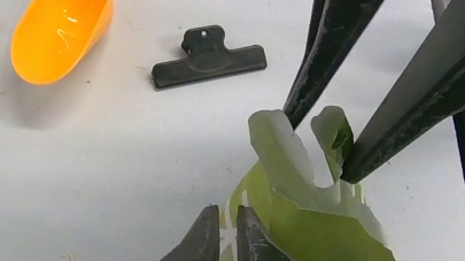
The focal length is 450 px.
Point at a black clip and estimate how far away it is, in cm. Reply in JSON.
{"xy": [208, 61], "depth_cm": 38.6}
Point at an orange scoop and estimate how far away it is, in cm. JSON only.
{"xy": [68, 15], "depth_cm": 37.2}
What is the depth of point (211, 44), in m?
0.388
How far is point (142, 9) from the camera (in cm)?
40.8
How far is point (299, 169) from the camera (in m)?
0.138
